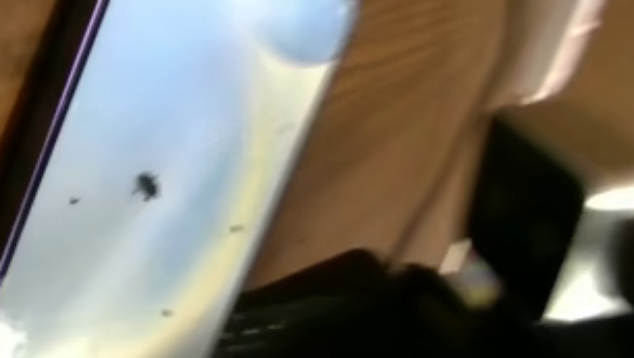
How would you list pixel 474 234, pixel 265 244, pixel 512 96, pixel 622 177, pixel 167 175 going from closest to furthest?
pixel 167 175, pixel 622 177, pixel 474 234, pixel 265 244, pixel 512 96

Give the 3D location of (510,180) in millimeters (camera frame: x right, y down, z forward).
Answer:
(47, 1, 178)

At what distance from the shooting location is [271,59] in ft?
0.505

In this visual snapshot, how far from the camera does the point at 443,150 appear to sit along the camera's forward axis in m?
0.431

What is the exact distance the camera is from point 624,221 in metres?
0.157

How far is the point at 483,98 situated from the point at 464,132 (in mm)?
28

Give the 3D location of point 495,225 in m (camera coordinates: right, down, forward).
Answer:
(0.045, 0.012, 0.185)

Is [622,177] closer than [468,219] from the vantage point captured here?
Yes

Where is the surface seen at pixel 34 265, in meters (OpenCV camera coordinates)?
(-0.050, 0.015, 0.113)

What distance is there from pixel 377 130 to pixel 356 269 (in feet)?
0.316

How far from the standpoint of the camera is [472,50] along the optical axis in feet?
1.271

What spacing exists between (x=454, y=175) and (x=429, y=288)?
29.5cm

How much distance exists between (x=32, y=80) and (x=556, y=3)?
490 mm

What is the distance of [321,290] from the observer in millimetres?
198

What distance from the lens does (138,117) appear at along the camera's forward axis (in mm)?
122

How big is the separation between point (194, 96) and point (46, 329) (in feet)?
0.178

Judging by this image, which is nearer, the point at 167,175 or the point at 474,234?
the point at 167,175

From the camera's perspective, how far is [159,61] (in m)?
0.122

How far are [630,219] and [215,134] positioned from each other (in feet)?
0.297

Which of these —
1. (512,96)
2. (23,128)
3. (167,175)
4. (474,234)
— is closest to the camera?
(23,128)

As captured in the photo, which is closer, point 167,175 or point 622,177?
point 167,175

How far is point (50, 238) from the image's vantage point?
0.114 metres

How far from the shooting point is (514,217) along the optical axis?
0.585ft
